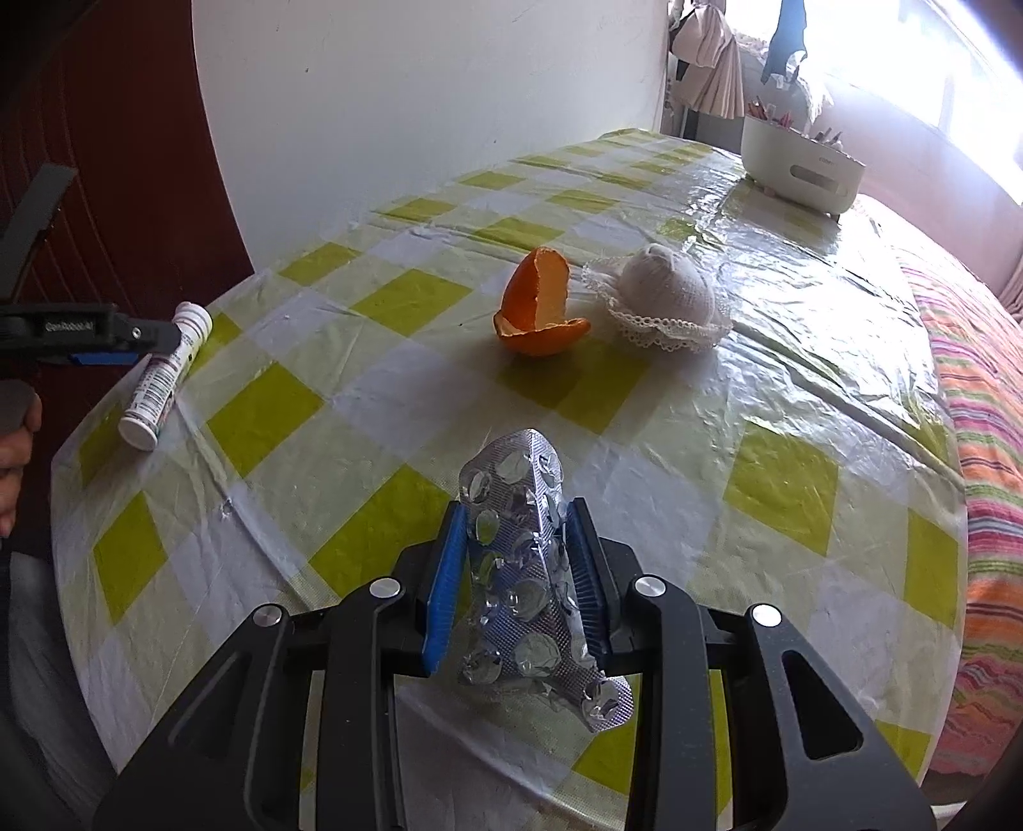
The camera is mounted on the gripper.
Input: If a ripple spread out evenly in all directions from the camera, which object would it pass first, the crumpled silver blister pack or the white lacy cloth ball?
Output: the crumpled silver blister pack
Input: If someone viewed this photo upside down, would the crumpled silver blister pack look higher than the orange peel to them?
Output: yes
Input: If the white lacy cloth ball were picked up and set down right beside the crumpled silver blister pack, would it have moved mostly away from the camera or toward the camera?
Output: toward the camera
